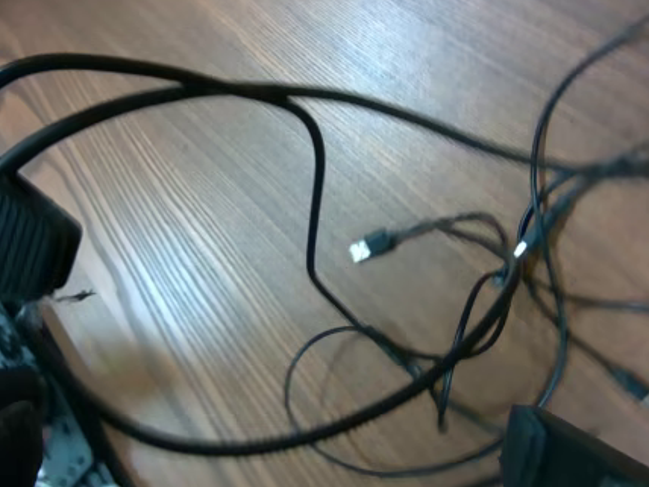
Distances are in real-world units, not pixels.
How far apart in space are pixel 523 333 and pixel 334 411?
14.2 cm

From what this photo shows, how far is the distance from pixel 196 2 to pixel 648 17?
35.6 centimetres

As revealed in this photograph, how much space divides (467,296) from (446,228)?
47 mm

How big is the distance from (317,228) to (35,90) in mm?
410

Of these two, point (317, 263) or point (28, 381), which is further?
point (28, 381)

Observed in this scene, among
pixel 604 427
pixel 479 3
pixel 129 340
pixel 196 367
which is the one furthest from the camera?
pixel 129 340

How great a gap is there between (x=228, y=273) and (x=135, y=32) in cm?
27.5

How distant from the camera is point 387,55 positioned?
37.0 centimetres

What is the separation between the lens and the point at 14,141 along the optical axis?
1.837ft

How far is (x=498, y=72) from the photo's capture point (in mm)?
337

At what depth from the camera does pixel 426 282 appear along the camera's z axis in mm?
343

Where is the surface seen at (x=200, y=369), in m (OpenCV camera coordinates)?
(-0.107, 0.109, 0.414)

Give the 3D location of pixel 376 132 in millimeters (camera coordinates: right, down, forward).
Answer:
(38, -81, 368)

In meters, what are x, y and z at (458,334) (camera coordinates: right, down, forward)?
(0.087, 0.060, 0.331)

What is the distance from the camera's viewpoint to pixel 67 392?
0.457 metres

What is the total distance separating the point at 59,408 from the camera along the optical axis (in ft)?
1.460

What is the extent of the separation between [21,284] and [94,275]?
0.431 m

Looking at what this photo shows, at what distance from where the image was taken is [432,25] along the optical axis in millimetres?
358

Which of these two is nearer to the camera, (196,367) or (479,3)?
(479,3)

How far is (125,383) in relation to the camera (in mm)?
451

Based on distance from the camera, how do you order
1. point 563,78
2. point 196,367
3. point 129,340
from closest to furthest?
point 563,78, point 196,367, point 129,340

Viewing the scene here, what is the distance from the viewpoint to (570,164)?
1.029 ft

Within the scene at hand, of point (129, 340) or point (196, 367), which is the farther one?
point (129, 340)
